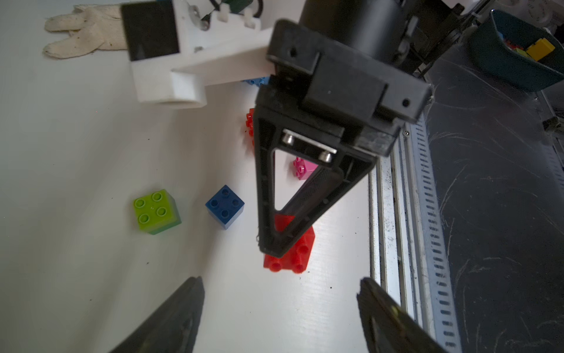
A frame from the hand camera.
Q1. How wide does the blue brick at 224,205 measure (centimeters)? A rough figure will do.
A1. Roughly 3 cm

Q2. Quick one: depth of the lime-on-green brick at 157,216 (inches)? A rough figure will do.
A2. Roughly 8 in

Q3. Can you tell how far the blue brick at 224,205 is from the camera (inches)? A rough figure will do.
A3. Roughly 9 in

